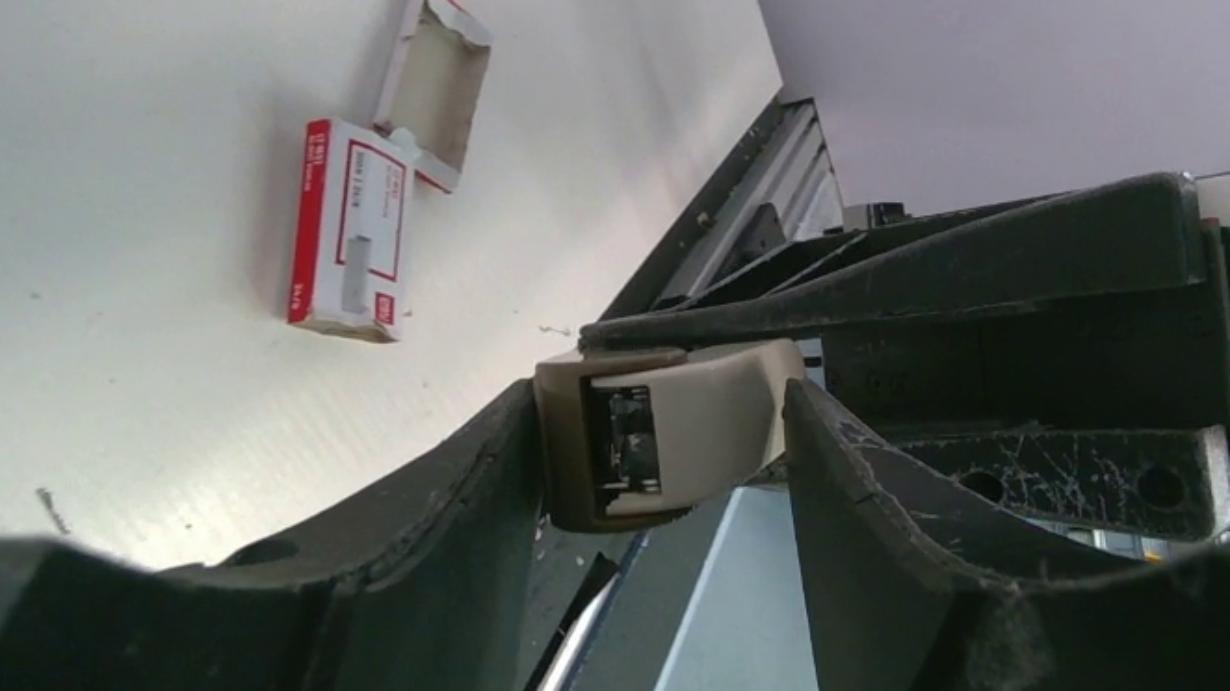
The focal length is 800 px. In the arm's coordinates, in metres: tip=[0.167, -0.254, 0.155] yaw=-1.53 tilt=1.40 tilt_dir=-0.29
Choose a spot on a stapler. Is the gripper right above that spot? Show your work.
Stapler: pixel (699, 409)
Spot straight below the gripper: (194, 450)
Offset right in the picture ≈ -0.016 m, ignoring height (the point only appears right of the landing spot because of the viewpoint)
Offset up in the picture ≈ -0.007 m, ignoring height (the point only appears above the landing spot because of the viewpoint)
Picture right, in the arm's axes = (cos(yaw), sin(yaw)) = (cos(-1.53), sin(-1.53)) = (0.041, -0.999)
Picture up, in the arm's axes = (-sin(yaw), cos(yaw)) = (0.999, 0.041)
Move = offset right × picture right + offset up × picture up = -0.016 × (0.041, -0.999) + (-0.007) × (0.999, 0.041) = (-0.008, 0.016) m
New position = tip + move = (0.167, -0.254) + (-0.008, 0.016) = (0.159, -0.238) m
Length of the move = √((-0.008)² + 0.016²) = 0.018 m
Lined up (within 0.02 m)? 0.018 < 0.02, so yes
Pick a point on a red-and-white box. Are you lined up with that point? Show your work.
Red-and-white box: pixel (346, 231)
Spot straight below the gripper: (194, 450)
Offset right in the picture ≈ 0.026 m
Offset up in the picture ≈ 0.071 m
Picture right, in the arm's axes = (cos(yaw), sin(yaw)) = (cos(-1.53), sin(-1.53)) = (0.041, -0.999)
Picture up, in the arm's axes = (-sin(yaw), cos(yaw)) = (0.999, 0.041)
Move = offset right × picture right + offset up × picture up = 0.026 × (0.041, -0.999) + 0.071 × (0.999, 0.041) = (0.072, -0.023) m
New position = tip + move = (0.167, -0.254) + (0.072, -0.023) = (0.239, -0.277) m
Length of the move = √(0.072² + (-0.023)²) = 0.076 m
Lined up (within 0.02 m)? 0.076 ≥ 0.02, so no
